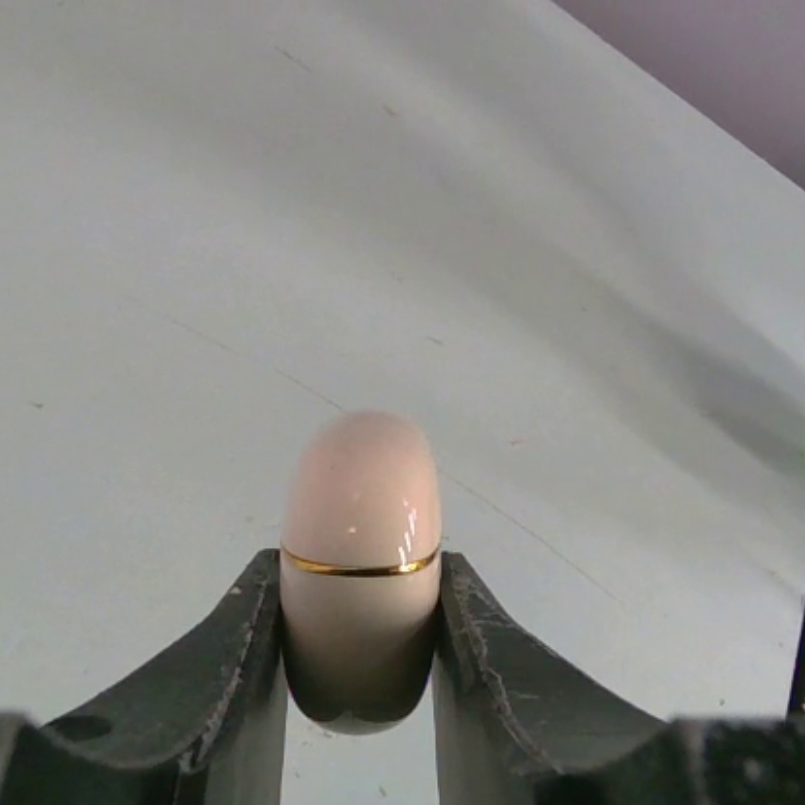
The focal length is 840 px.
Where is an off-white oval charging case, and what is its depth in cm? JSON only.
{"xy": [362, 496], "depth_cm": 11.2}
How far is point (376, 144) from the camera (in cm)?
46.5
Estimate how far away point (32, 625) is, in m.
0.28
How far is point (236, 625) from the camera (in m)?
0.11
